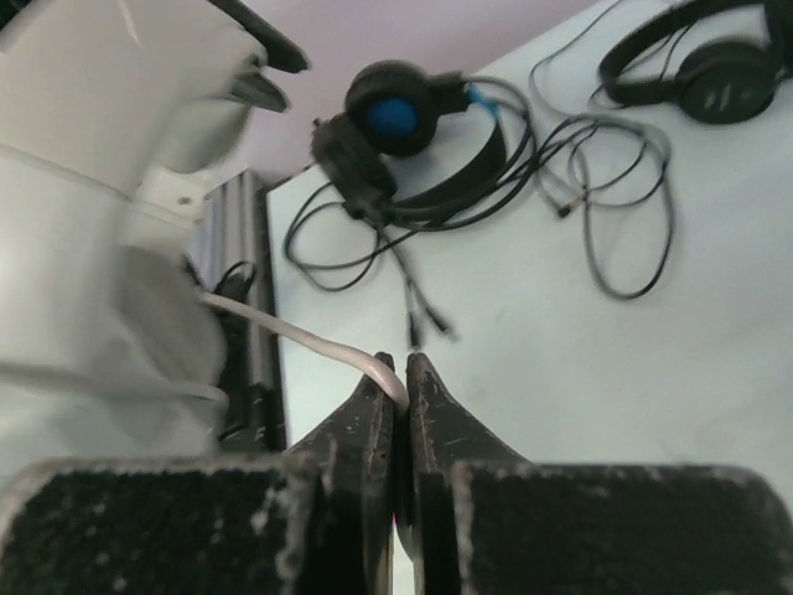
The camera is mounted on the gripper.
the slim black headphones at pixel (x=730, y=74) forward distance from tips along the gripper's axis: 29 cm
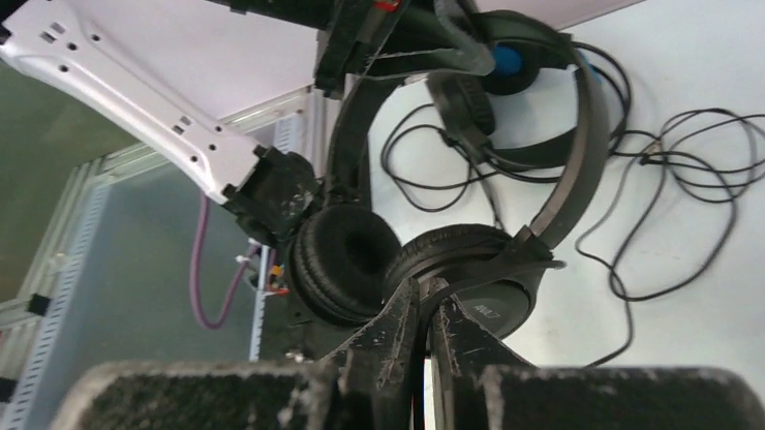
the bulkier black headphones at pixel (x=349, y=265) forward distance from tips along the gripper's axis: 6 cm
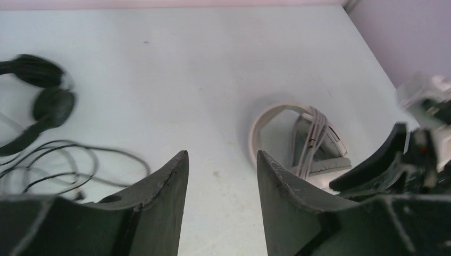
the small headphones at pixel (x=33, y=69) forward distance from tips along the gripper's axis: 22 cm
